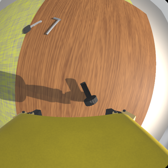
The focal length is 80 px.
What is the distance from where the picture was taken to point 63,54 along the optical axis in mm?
130

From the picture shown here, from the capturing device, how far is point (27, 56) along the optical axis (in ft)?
0.397

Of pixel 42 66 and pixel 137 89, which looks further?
pixel 137 89

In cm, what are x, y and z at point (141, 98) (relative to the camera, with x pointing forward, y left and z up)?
(15.8, -15.2, -3.8)

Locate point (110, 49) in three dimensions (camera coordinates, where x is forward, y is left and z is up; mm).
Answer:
(137, -55, 70)

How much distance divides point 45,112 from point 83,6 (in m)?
0.272

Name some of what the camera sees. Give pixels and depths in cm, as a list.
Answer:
- bolt (90, 98): 12.6 cm
- hex key (53, 25): 11.6 cm

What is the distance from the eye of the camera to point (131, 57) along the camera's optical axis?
0.144 meters

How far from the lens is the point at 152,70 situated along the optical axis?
0.155 meters

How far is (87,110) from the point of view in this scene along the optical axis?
0.477ft

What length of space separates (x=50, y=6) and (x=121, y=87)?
0.886ft

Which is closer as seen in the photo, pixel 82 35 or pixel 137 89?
pixel 82 35

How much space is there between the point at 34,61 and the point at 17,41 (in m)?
0.089

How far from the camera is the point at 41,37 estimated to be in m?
0.120

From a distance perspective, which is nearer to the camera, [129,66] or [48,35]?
[48,35]

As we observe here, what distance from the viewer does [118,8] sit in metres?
0.127

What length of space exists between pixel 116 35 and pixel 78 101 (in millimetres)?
165

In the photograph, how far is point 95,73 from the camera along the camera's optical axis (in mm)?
139
